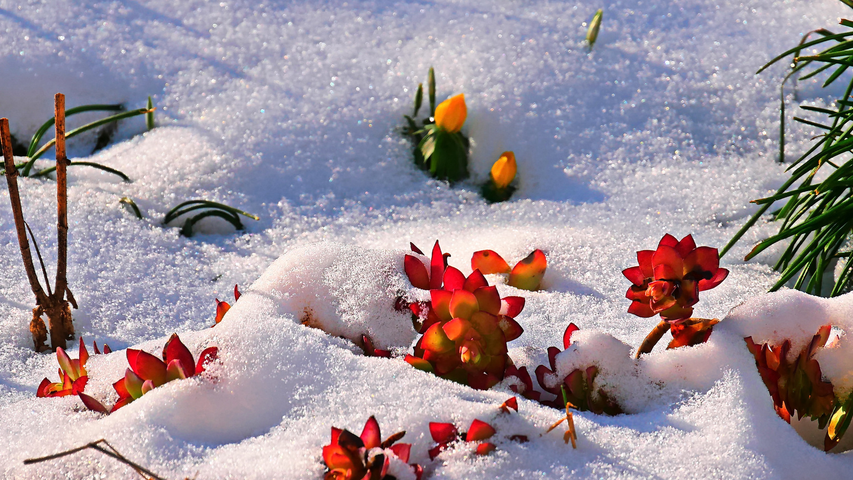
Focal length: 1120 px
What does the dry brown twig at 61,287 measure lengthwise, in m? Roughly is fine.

0.10 metres.

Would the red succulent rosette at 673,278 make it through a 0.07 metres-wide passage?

Yes.

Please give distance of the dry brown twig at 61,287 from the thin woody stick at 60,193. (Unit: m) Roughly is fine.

0.04 metres.

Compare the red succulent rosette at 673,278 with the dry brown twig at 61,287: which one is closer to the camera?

The red succulent rosette.

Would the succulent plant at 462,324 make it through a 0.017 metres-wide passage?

No.

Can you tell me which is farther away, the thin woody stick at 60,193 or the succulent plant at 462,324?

The thin woody stick.

